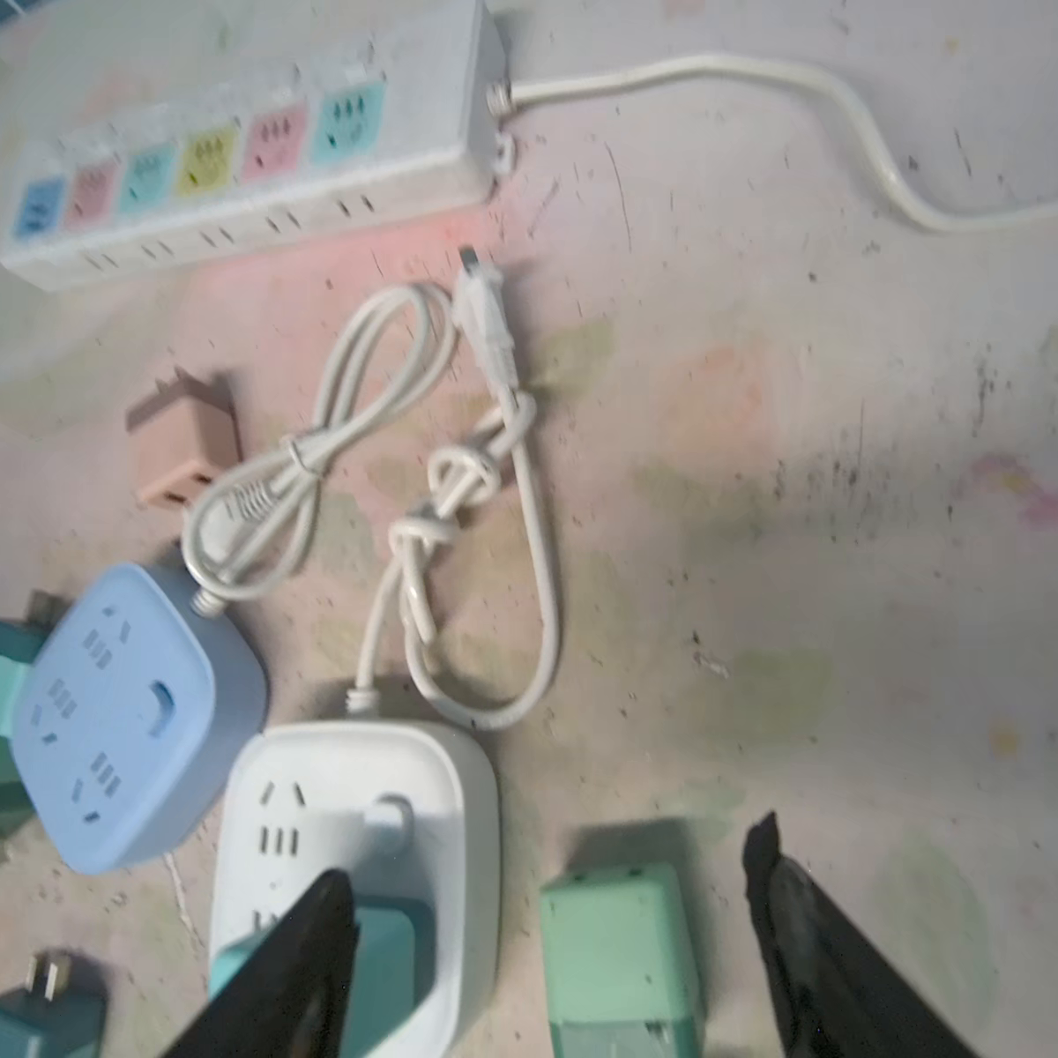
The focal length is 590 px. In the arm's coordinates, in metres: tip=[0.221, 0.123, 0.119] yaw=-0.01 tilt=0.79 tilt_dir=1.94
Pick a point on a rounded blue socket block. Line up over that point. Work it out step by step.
Rounded blue socket block: at (139, 714)
Where the gripper would land: (668, 800)
Offset right in the picture ≈ -0.209 m
Offset up in the picture ≈ 0.024 m
Picture right, in the arm's axes = (cos(yaw), sin(yaw)) = (cos(-0.01), sin(-0.01)) = (1.000, -0.010)
Picture up, in the arm's axes = (-sin(yaw), cos(yaw)) = (0.010, 1.000)
Move = offset right × picture right + offset up × picture up = -0.209 × (1.000, -0.010) + 0.024 × (0.010, 1.000) = (-0.209, 0.026) m
Target = tip + move = (0.221, 0.123) + (-0.209, 0.026) = (0.012, 0.149) m
Distance to move = √((-0.209)² + 0.026²) = 0.211 m
Lined up before moving (within 0.02 m)? 0.211 ≥ 0.02, so no
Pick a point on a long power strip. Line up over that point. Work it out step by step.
Long power strip: at (351, 137)
Where the gripper would land: (668, 800)
Offset right in the picture ≈ -0.126 m
Offset up in the picture ≈ 0.263 m
Picture right, in the arm's axes = (cos(yaw), sin(yaw)) = (cos(-0.01), sin(-0.01)) = (1.000, -0.010)
Picture up, in the arm's axes = (-sin(yaw), cos(yaw)) = (0.010, 1.000)
Move = offset right × picture right + offset up × picture up = -0.126 × (1.000, -0.010) + 0.263 × (0.010, 1.000) = (-0.123, 0.264) m
Target = tip + move = (0.221, 0.123) + (-0.123, 0.264) = (0.098, 0.387) m
Distance to move = √((-0.123)² + 0.264²) = 0.291 m
Lined up before moving (within 0.02 m)? 0.291 ≥ 0.02, so no
